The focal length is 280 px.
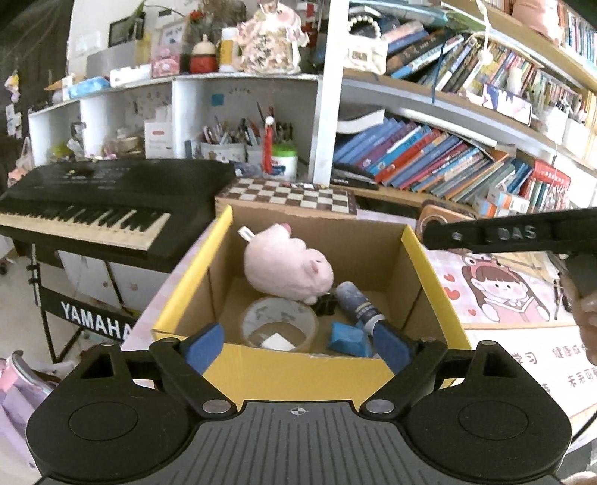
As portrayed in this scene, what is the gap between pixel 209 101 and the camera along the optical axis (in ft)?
2.664

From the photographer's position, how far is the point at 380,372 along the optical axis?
177mm

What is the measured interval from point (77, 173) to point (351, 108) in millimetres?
881

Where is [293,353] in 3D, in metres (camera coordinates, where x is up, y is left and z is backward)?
(-0.061, 0.004, -0.171)

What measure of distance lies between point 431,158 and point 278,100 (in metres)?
0.504

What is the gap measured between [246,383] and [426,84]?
726mm

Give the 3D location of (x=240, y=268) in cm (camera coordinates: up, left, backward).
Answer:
(-1.6, 8.5, -39.5)

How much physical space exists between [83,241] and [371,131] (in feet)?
2.367

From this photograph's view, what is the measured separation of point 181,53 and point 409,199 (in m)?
0.738

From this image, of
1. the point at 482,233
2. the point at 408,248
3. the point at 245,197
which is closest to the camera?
the point at 482,233

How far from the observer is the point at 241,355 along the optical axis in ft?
0.574

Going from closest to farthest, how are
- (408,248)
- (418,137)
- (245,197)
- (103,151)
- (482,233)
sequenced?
(482,233) → (408,248) → (245,197) → (418,137) → (103,151)

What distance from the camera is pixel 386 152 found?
2.204 feet

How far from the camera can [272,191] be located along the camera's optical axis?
0.584m

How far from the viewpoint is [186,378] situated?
70mm

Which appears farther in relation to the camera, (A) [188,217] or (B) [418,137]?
(B) [418,137]

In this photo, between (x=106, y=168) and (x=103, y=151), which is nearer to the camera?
(x=106, y=168)

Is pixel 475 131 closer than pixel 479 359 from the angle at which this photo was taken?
No

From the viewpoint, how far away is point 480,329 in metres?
0.356

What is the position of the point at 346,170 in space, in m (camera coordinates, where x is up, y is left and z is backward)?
(0.220, -0.118, -0.671)

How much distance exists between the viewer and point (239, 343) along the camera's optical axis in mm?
311

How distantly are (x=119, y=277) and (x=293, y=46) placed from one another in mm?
1055

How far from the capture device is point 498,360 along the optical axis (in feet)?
0.234
